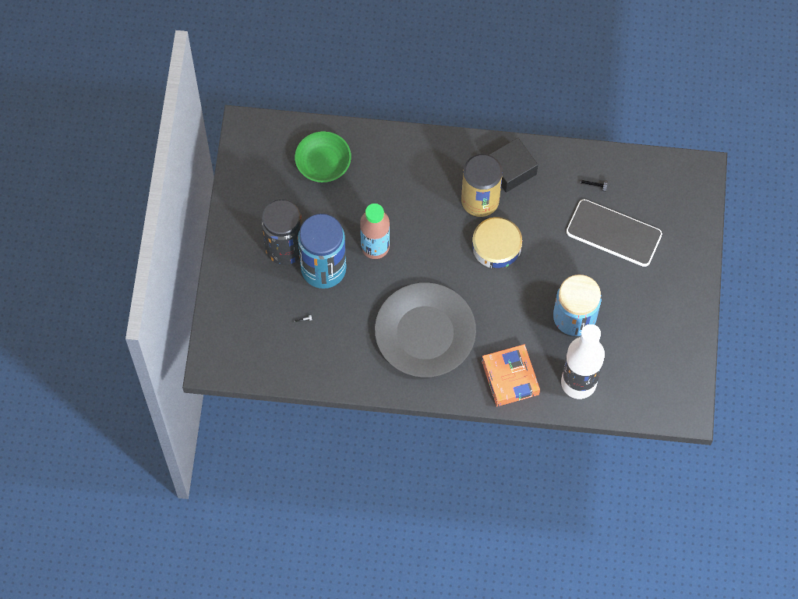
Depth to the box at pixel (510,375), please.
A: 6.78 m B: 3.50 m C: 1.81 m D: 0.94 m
B
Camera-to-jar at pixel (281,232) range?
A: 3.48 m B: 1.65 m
A
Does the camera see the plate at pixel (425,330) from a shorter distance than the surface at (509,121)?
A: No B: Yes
B
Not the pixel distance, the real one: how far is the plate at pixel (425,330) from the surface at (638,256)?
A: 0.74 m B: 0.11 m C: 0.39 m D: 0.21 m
C
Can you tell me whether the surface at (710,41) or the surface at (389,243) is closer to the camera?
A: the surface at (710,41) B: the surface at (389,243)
B
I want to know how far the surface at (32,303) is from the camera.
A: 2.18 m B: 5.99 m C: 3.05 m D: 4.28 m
D
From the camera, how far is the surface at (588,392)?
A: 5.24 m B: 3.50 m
B
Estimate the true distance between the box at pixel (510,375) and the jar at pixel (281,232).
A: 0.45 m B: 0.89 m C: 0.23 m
A
